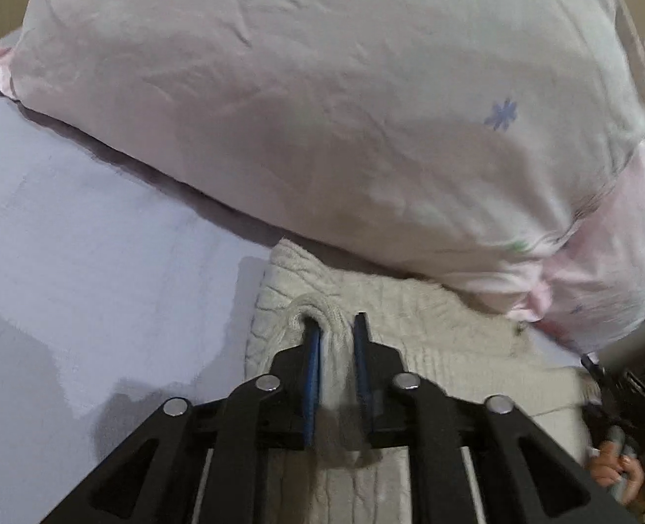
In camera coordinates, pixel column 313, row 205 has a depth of 6.6 inches.
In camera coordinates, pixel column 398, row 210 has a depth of 6.7 inches.
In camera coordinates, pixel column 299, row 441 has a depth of 2.6 inches.
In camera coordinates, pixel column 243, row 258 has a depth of 6.3 inches.
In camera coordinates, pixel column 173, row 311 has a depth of 4.9 inches.
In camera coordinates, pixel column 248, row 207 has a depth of 6.6 inches.
